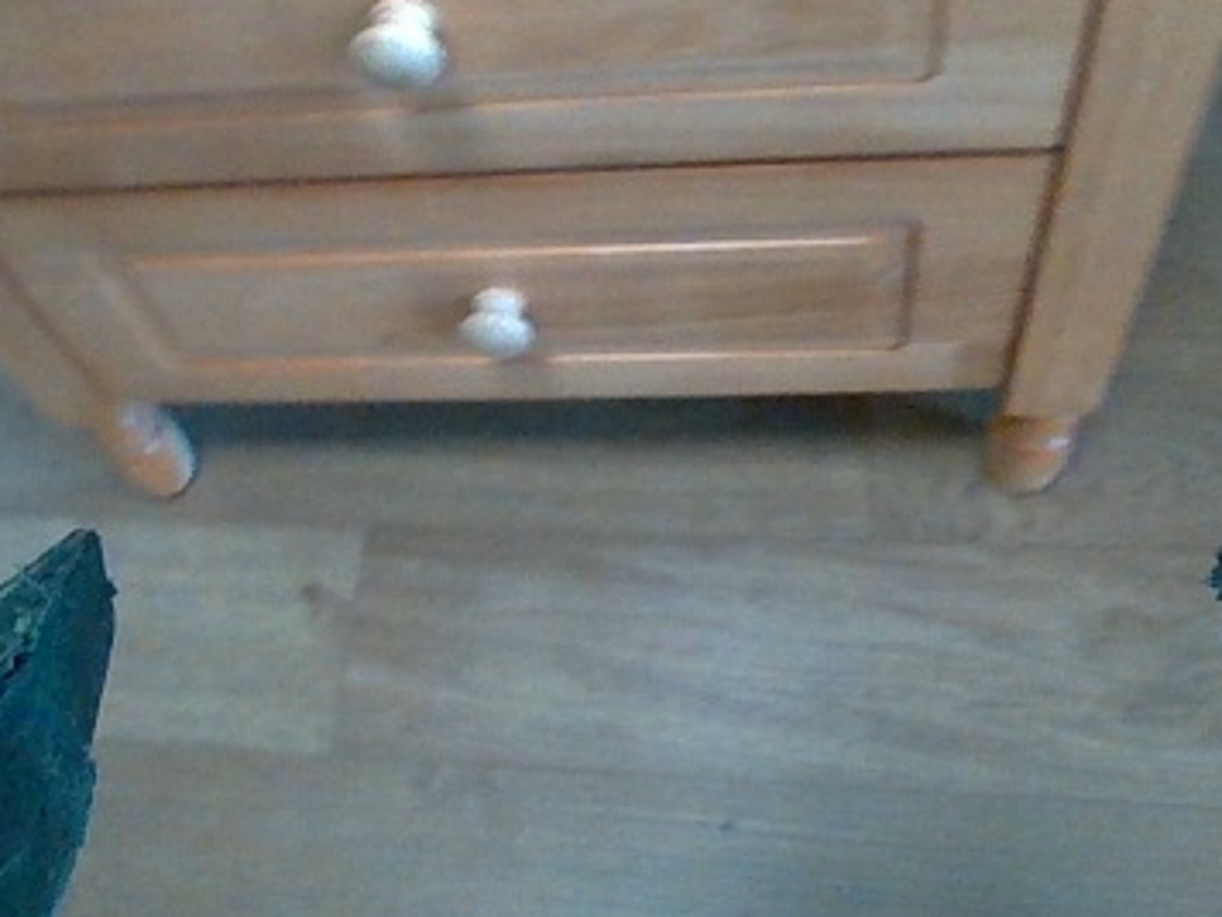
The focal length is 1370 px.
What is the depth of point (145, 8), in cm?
38.7
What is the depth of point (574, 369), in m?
0.543
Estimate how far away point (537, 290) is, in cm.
49.4
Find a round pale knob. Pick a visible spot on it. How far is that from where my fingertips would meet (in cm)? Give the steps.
Where the fingertips would meet: at (639, 567), depth ≈ 10.0 cm
Round pale knob: at (396, 53), depth ≈ 36.8 cm
Forward = object depth - fingertip depth = 36.8 - 10.0 = 26.8 cm
Right of the fingertips ≈ -4.4 cm
Down from the fingertips ≈ -7.8 cm
Distance = sqrt(forward^2 + right^2 + down^2) = sqrt(26.8^2 + (-4.4)^2 + (-7.8)^2) = 28.3 cm
